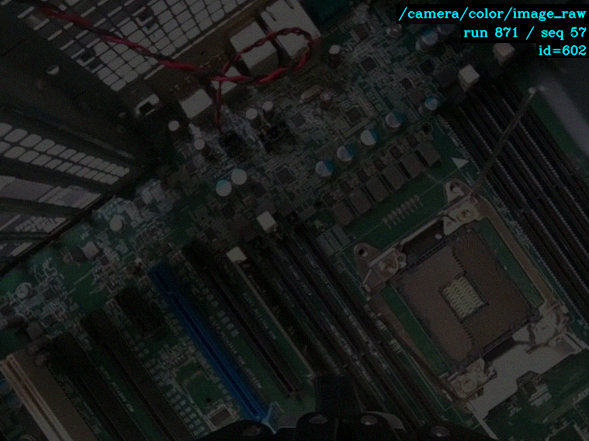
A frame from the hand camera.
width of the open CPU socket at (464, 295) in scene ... 8 centimeters
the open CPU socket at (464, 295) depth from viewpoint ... 20 centimeters
